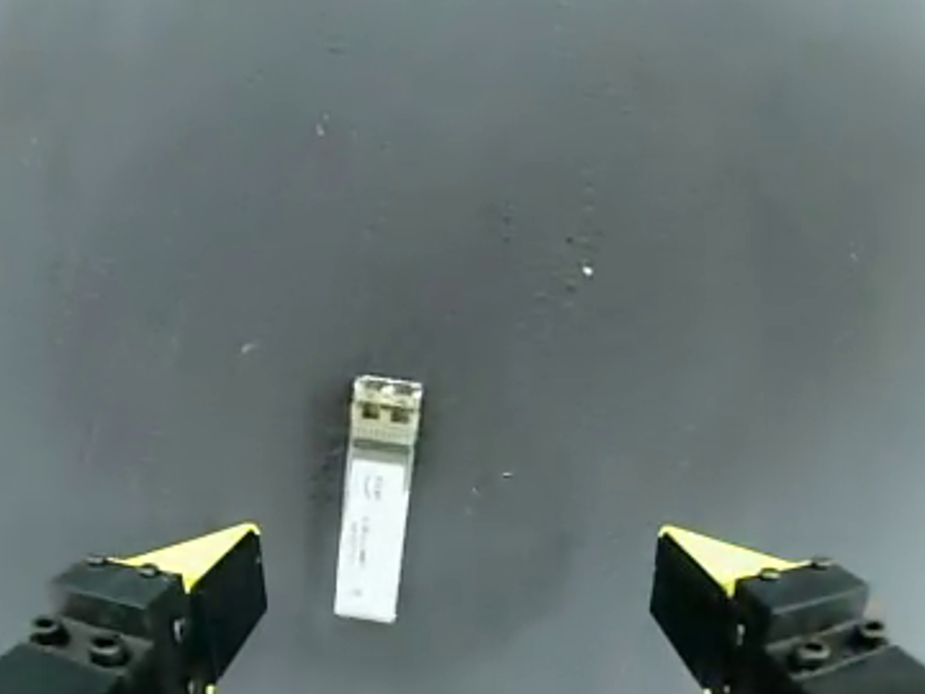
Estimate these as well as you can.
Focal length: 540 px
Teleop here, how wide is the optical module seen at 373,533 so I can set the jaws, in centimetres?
1.5 cm

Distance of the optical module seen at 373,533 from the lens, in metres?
0.114 m

